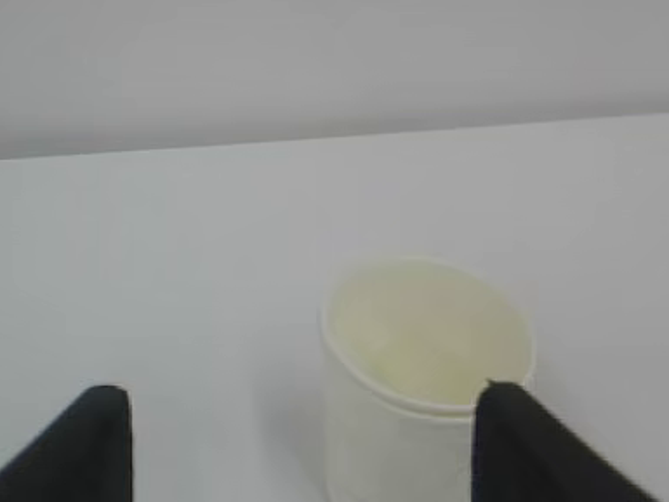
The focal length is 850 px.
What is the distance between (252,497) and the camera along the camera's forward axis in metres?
0.33

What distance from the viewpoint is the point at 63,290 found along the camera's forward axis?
40.6 centimetres

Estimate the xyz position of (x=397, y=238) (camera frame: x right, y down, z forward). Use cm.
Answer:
(3.3, -0.7, 45.9)

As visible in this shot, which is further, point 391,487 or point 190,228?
point 190,228

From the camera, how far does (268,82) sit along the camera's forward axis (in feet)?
1.73

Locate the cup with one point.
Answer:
(421, 400)

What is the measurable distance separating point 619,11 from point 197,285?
1.091 ft

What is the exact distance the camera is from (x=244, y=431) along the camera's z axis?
35.1 centimetres

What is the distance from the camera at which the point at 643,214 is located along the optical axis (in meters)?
0.49

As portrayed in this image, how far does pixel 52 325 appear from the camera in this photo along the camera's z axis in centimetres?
38.7

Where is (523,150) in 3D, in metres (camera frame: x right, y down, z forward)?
(0.118, -0.063, 0.541)

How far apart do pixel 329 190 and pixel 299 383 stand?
15.0 centimetres

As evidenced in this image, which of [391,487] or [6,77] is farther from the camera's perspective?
[6,77]

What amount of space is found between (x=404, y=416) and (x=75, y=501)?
171 mm

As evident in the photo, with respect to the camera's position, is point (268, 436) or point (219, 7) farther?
point (219, 7)

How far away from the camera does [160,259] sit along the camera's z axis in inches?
16.94

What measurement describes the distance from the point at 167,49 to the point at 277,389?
0.755ft

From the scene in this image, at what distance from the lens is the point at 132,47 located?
1.604 feet
